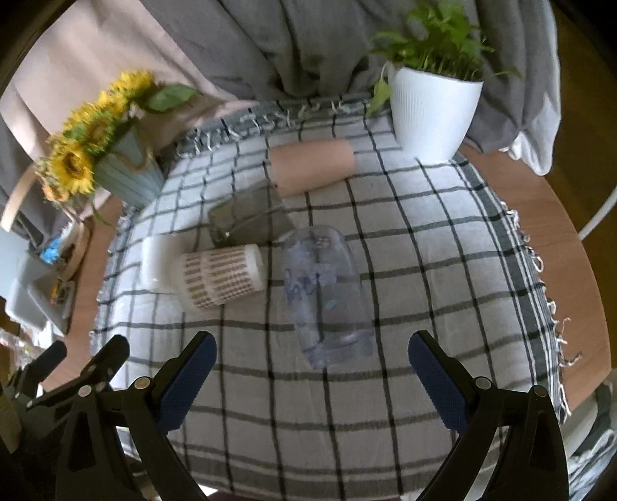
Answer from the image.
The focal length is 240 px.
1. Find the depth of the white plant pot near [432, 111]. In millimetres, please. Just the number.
229
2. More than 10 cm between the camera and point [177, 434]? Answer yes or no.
yes
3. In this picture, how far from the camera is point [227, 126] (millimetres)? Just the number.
408
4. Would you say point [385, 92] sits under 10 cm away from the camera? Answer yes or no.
no
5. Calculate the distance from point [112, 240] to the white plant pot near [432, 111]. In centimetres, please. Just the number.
63.7
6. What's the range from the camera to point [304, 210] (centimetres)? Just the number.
30.8
